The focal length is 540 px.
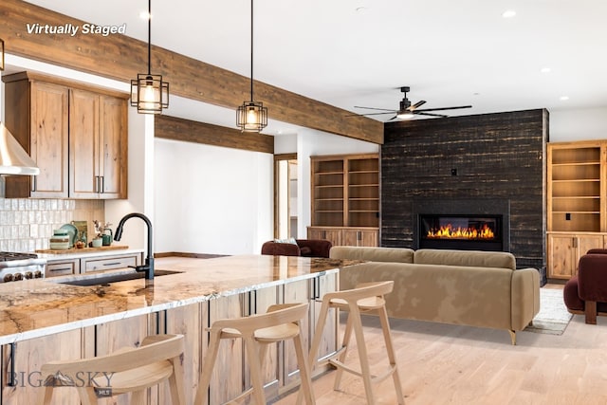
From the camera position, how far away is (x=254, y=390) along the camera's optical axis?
7.46 ft

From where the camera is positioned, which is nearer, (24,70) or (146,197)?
(24,70)

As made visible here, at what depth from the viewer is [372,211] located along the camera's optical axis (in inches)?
411

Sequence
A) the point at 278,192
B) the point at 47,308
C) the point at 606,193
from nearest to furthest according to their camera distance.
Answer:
the point at 47,308
the point at 606,193
the point at 278,192

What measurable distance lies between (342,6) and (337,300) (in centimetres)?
228

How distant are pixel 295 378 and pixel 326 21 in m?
2.87

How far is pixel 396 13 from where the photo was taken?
4.34 meters

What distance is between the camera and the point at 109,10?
4172mm

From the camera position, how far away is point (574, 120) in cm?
873

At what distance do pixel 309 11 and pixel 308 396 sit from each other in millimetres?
3008

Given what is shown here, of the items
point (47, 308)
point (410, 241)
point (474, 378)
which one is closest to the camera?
point (47, 308)

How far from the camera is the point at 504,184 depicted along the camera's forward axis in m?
8.92

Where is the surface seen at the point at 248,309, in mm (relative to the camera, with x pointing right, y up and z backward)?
(-326, -642, -3205)

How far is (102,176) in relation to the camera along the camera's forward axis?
221 inches

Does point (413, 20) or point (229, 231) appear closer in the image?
point (413, 20)

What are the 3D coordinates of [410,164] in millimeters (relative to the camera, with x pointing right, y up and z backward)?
(1954, 695, -9805)

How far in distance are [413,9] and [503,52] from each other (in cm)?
169

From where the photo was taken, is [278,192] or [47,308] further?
[278,192]

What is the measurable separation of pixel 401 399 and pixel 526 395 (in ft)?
3.02

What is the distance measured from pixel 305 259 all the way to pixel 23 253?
2534 mm

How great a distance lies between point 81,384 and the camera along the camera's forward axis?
65.0 inches

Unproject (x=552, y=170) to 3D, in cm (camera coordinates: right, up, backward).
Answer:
(410, 53, -881)

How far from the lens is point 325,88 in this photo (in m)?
7.10
